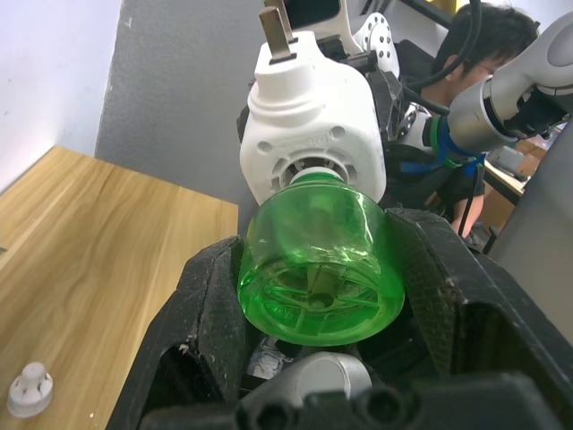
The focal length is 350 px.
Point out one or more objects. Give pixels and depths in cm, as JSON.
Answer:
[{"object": "green bottle", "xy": [319, 272], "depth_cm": 8.8}]

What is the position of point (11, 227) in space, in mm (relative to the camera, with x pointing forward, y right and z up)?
(300, -241, -12)

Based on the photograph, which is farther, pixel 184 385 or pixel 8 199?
pixel 8 199

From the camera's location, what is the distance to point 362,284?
0.090 meters

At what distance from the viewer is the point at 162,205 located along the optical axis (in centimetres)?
41.0

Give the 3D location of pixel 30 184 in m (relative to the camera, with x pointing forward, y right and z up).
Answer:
(0.343, -0.255, 0.030)

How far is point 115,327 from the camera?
0.911 ft

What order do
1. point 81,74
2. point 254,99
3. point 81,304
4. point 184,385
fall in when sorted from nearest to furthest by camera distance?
point 184,385 < point 254,99 < point 81,304 < point 81,74

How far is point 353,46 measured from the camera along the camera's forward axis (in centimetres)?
21.3

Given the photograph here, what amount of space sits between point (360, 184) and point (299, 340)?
0.059 m

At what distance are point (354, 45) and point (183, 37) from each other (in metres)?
0.410

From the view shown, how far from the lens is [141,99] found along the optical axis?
58.1 centimetres

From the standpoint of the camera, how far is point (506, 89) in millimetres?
276

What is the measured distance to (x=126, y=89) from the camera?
0.563m

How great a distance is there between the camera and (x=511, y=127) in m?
0.283

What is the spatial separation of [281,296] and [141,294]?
0.833ft

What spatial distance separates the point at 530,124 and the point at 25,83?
1.433ft

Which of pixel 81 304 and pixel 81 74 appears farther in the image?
pixel 81 74
